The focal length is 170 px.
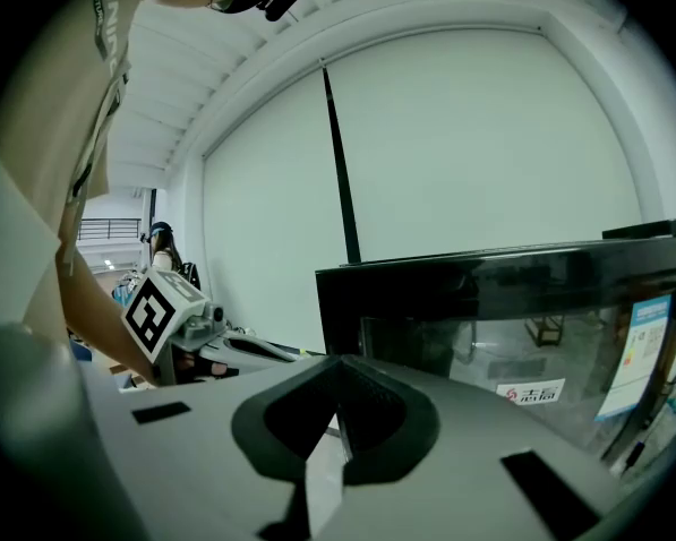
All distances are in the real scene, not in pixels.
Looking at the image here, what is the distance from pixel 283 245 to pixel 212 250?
1068mm

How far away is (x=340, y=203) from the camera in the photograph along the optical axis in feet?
2.818

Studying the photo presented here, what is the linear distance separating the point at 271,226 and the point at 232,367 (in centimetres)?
108.6

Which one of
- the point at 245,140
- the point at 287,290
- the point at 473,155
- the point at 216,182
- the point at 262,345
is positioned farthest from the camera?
the point at 216,182

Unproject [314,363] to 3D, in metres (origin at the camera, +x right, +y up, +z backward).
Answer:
(-0.014, -0.054, -0.092)

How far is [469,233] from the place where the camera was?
24.49 inches

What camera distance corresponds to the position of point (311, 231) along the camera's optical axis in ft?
3.116

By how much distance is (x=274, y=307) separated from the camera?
3.759 ft

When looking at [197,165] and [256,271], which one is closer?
[256,271]

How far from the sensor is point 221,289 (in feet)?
4.923

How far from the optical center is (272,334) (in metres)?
1.192

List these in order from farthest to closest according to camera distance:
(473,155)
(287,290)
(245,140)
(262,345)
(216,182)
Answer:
1. (216,182)
2. (245,140)
3. (287,290)
4. (473,155)
5. (262,345)

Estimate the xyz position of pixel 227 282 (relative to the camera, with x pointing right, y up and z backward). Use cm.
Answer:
(-103.2, -11.0, -143.2)

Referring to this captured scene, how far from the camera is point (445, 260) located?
0.334 feet

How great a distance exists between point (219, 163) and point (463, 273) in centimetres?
221.0

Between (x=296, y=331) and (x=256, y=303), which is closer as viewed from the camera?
(x=296, y=331)

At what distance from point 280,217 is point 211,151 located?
162.1cm

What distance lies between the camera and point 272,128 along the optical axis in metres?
1.050

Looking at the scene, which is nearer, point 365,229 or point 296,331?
point 365,229

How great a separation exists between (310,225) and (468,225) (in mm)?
793

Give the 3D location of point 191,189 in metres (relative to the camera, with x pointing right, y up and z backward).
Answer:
(-1.689, 0.934, -1.517)

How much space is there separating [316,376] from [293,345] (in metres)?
1.157

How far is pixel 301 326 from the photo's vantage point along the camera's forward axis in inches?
41.25
